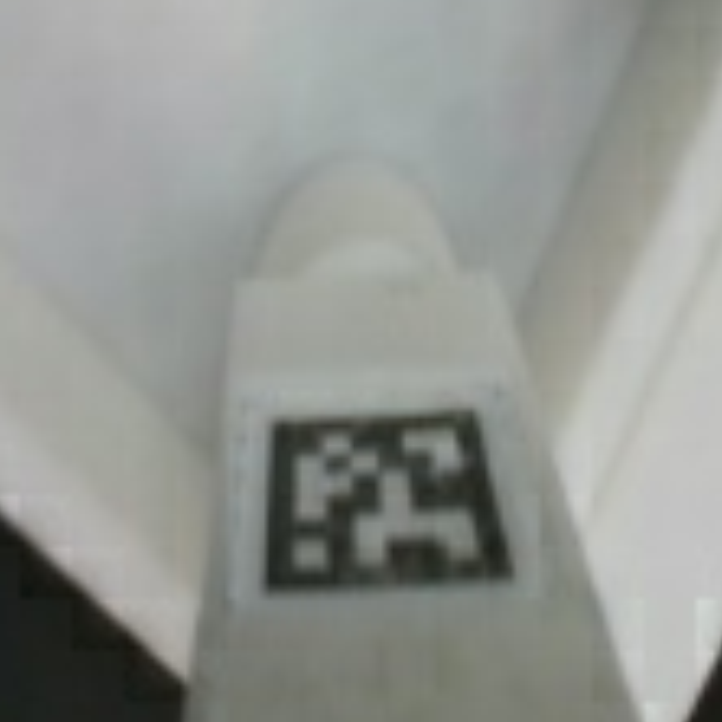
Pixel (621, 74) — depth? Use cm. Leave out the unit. 14.6
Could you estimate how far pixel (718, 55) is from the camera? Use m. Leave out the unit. 0.123
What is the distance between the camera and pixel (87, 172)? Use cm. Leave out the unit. 14.3
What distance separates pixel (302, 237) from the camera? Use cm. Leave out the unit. 13.4
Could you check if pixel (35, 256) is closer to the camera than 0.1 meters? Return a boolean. False
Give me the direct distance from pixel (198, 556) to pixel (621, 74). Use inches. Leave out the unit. 2.7
